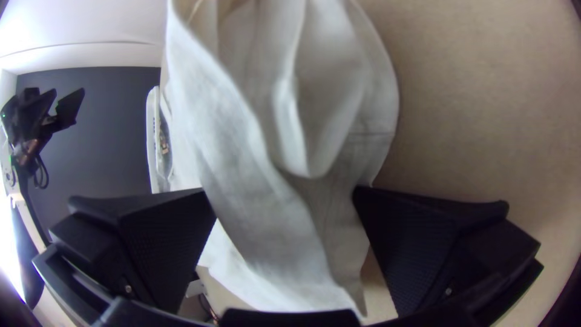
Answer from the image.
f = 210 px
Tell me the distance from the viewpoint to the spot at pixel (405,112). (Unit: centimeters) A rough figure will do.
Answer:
The depth is 8 cm.
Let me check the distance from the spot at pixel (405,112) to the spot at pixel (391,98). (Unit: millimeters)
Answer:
I'd say 11 mm.
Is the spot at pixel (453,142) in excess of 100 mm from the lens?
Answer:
No
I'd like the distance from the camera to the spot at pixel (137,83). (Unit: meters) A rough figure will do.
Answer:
About 1.20 m.
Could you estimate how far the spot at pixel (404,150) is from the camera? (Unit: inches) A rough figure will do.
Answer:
Roughly 3 in.
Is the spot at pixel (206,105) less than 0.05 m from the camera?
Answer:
No
